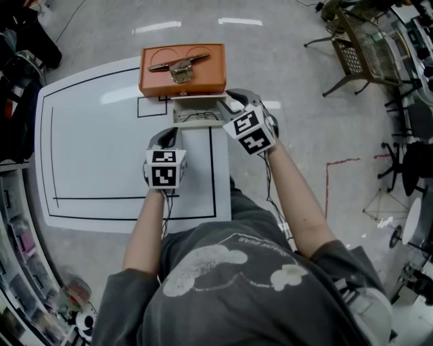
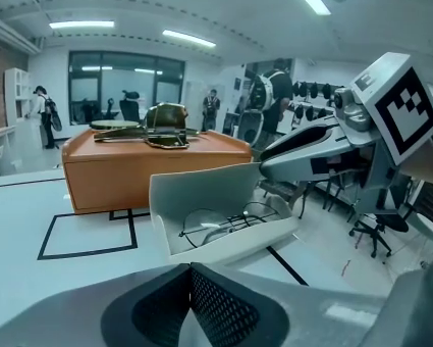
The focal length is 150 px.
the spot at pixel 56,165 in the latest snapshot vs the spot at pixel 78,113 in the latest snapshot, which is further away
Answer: The spot at pixel 78,113 in the latest snapshot.
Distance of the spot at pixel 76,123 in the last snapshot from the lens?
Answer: 324cm.
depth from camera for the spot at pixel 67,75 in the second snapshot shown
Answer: 261cm.
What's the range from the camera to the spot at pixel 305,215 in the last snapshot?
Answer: 178cm.
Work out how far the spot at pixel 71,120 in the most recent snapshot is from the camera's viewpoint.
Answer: 312cm.
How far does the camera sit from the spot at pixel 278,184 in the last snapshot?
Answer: 166cm.
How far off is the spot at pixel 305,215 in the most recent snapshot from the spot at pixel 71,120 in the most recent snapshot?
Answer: 571cm.
